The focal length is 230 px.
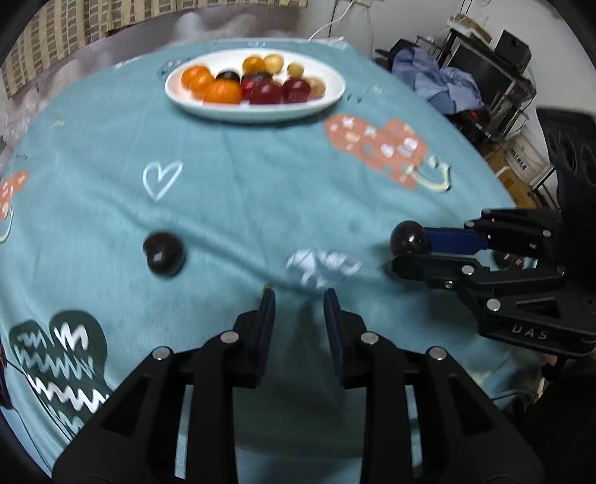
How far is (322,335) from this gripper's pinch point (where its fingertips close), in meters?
0.035

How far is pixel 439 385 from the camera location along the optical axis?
0.047m

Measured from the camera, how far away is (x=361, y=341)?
0.074 meters

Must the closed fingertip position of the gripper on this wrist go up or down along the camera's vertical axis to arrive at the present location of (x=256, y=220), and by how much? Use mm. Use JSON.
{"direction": "up", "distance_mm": 47}

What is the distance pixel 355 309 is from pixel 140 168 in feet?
0.757

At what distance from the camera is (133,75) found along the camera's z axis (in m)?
0.276

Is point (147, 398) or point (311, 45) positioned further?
point (311, 45)

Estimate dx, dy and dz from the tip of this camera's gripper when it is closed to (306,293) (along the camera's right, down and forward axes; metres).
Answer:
(0.006, 0.004, 0.021)

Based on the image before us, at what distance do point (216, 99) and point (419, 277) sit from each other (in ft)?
0.806

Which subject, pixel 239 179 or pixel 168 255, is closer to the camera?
pixel 168 255

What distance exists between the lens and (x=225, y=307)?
0.138 metres

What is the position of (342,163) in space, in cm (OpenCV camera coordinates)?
(4.6, -7.6, 22.5)

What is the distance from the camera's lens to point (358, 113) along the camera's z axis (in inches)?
11.09

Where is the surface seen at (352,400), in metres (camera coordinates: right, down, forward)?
(0.035, 0.106, 0.117)

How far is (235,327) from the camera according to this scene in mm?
87

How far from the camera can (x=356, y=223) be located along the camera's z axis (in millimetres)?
188

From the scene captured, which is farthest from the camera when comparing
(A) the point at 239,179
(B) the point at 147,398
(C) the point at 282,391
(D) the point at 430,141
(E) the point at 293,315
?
(D) the point at 430,141

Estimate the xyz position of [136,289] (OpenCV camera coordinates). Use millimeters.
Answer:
(-114, 38, 129)

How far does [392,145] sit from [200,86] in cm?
25.2

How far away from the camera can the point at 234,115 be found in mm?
205

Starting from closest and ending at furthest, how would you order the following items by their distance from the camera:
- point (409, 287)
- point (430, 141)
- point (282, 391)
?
point (282, 391), point (409, 287), point (430, 141)

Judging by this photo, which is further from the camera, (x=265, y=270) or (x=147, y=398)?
(x=265, y=270)

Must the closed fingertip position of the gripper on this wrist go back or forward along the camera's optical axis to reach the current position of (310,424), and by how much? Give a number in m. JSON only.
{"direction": "back", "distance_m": 0.024}

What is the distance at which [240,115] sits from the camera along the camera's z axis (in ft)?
0.669

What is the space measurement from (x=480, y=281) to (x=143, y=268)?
0.206 metres

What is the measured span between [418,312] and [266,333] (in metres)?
0.129

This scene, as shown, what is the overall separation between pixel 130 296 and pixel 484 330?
8.28 inches
